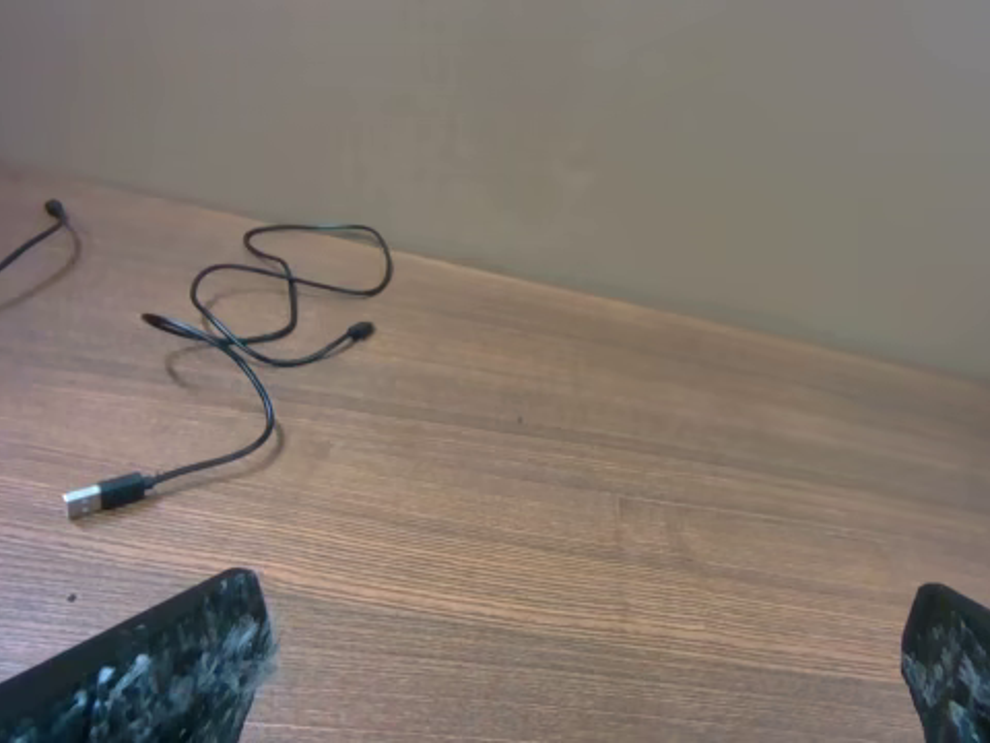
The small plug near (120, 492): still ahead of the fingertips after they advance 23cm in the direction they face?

no

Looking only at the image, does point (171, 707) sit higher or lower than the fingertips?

lower

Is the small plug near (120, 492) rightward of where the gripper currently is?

no

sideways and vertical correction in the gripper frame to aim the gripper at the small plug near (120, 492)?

left by 21.3cm; down by 10.7cm

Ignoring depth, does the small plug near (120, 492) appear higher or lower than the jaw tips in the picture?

higher

